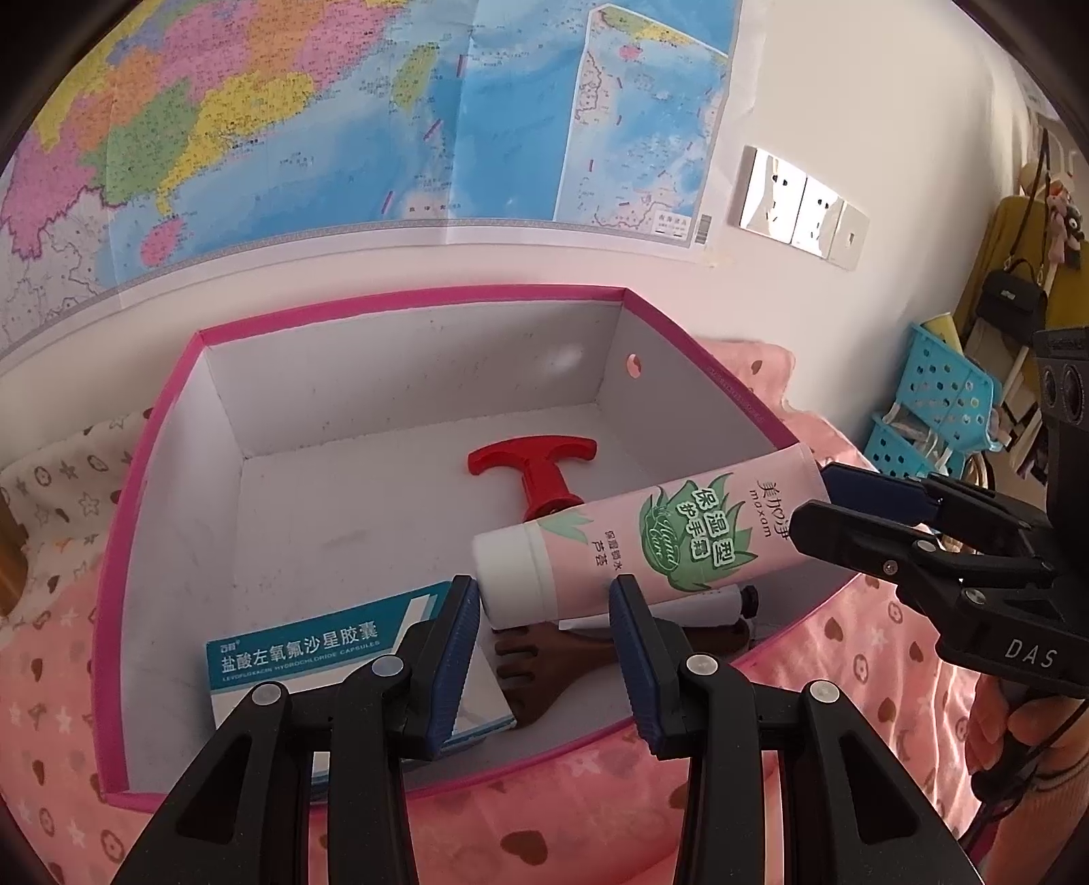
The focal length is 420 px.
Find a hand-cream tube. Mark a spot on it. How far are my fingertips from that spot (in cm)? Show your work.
Where the fingertips would meet: pixel (545, 588), depth ≈ 13.1 cm
Hand-cream tube: pixel (712, 529), depth ≈ 13.3 cm
Ahead = object depth - fingertip depth = 13.3 - 13.1 = 0.2 cm
Right of the fingertips ≈ 5.6 cm
Down from the fingertips ≈ -1.8 cm
Total distance = √(ahead² + right² + down²) = √(0.2² + 5.6² + (-1.8)²) = 5.9 cm
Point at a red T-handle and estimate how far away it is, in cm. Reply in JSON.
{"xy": [535, 456], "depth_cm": 26.4}
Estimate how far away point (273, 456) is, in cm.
25.2
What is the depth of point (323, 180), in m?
0.179
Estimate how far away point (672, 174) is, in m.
0.255
